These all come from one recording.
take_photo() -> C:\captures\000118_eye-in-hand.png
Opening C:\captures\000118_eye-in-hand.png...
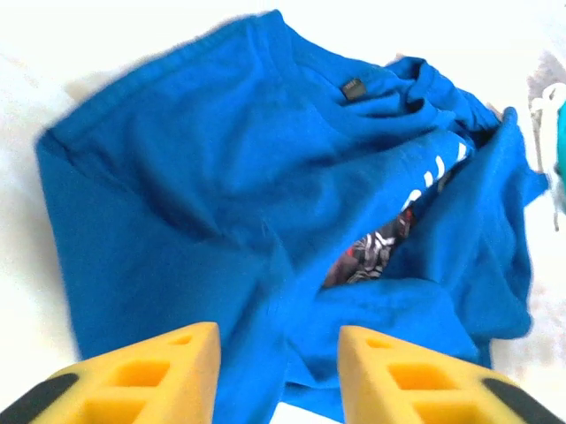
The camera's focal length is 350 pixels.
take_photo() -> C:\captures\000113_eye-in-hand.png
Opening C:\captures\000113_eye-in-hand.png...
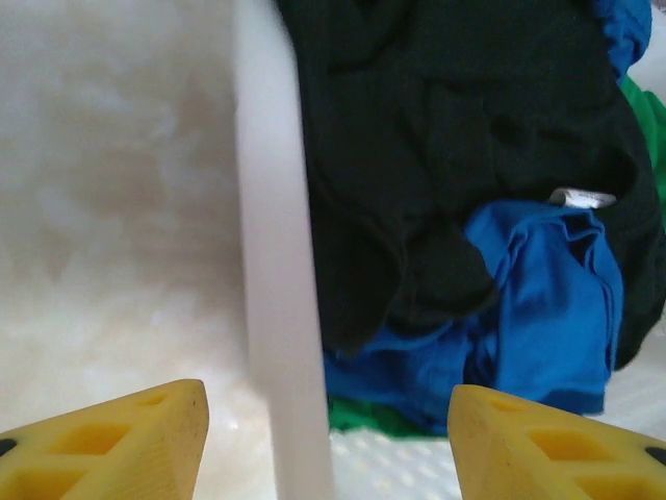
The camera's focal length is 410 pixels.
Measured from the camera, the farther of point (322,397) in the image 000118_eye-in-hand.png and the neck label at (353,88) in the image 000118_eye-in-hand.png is the neck label at (353,88) in the image 000118_eye-in-hand.png.
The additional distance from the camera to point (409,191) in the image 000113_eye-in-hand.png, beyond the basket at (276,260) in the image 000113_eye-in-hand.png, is 7.8 cm.
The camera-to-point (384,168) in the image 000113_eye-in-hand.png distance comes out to 16.8 cm.
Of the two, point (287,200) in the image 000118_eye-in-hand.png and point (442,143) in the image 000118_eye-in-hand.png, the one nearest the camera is point (287,200) in the image 000118_eye-in-hand.png.
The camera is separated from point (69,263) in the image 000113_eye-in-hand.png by 16.4 cm.
